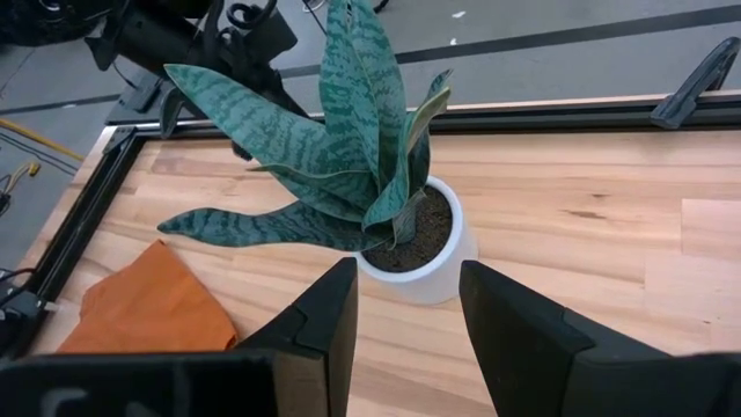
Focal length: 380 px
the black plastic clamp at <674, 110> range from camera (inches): 11.7
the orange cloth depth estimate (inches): 18.8
